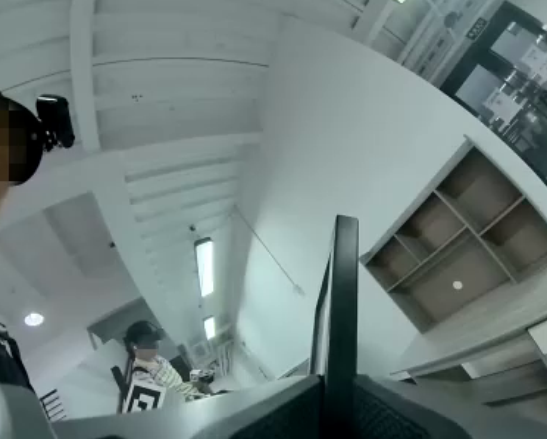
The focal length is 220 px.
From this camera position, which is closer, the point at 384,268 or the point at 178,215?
the point at 384,268

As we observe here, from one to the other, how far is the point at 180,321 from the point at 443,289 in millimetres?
4330

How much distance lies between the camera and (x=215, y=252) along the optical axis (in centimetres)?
328.8

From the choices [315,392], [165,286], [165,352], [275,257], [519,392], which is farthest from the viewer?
[165,352]

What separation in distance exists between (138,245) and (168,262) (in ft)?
1.968

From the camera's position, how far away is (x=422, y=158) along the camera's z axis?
937 mm

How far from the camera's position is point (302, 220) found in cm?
186.3

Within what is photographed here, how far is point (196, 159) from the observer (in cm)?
217.8

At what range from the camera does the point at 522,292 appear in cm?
45.0

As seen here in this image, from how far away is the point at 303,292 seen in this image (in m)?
2.125

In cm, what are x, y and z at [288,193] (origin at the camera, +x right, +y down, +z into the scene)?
(12.6, -21.9, 192.8)

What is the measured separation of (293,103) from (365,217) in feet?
3.302

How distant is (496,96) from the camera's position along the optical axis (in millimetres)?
1915

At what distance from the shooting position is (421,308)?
104.9 cm

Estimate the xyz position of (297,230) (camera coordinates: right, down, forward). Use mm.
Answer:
(207, 93, 1949)

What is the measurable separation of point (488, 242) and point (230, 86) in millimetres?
2053

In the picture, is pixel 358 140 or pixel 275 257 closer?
pixel 358 140

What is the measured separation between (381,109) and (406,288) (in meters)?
1.046

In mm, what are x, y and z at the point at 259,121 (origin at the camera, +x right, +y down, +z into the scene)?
(-150, -881, 2060)

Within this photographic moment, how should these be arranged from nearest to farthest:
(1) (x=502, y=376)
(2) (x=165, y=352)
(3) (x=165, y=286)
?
1. (1) (x=502, y=376)
2. (3) (x=165, y=286)
3. (2) (x=165, y=352)

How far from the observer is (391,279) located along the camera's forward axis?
1178 millimetres

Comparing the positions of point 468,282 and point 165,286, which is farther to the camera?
point 165,286

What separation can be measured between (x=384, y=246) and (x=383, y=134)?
2.138 feet
